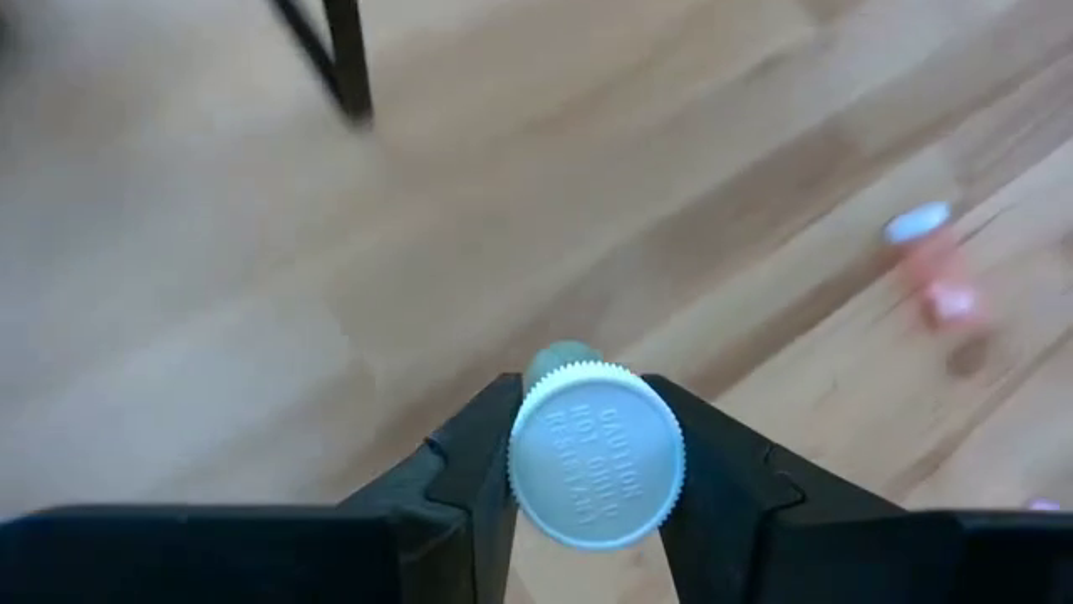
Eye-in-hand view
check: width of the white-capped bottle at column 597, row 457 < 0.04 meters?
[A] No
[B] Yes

[B] Yes

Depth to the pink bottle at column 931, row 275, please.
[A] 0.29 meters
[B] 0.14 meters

[A] 0.29 meters

